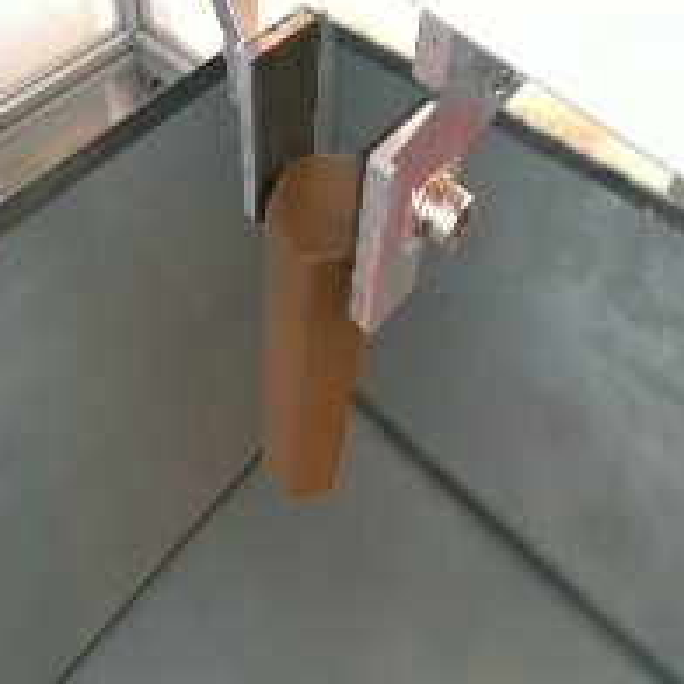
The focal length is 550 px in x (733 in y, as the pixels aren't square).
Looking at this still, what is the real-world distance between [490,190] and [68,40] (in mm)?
731

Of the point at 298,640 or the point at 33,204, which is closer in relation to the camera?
the point at 33,204

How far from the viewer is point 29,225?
34.9 cm

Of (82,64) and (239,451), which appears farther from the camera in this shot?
(82,64)

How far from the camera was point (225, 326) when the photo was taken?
43.4 centimetres

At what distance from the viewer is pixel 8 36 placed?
30.23 inches

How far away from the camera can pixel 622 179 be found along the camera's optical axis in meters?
0.421

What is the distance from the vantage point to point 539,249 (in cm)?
42.9

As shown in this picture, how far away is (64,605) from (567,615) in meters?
0.356

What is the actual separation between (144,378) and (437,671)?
261 millimetres

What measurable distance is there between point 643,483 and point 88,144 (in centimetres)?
42.9

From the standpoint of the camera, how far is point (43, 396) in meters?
0.351

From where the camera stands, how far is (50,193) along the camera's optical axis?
35.9 cm

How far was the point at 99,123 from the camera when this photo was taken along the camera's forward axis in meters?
0.840

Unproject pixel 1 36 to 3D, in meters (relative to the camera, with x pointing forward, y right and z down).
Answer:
(0.761, -0.502, -0.339)

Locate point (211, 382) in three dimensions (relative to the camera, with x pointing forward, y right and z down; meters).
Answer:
(0.426, -0.104, 0.024)

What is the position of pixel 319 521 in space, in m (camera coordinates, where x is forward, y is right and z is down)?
(0.431, -0.019, 0.107)

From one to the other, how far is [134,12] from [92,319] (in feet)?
1.959

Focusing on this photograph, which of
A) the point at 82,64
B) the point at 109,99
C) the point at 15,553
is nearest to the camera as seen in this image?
the point at 15,553

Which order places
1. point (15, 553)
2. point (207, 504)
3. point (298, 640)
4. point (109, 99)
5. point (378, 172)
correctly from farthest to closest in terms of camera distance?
1. point (109, 99)
2. point (207, 504)
3. point (298, 640)
4. point (15, 553)
5. point (378, 172)

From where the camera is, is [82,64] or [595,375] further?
[82,64]

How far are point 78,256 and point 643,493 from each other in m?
0.412

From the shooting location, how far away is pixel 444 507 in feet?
1.459
